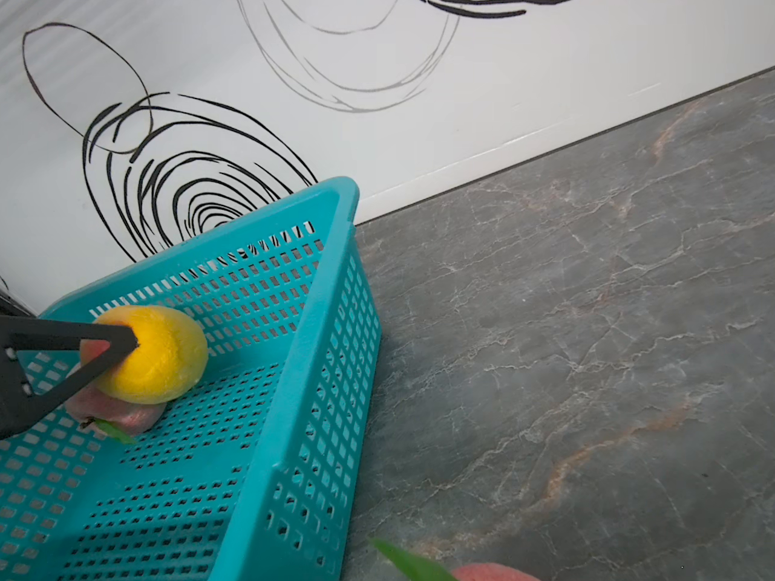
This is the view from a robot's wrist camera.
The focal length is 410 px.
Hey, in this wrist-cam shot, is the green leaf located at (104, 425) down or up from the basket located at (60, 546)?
up

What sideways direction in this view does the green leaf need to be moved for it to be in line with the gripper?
right

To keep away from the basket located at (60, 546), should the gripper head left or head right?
right

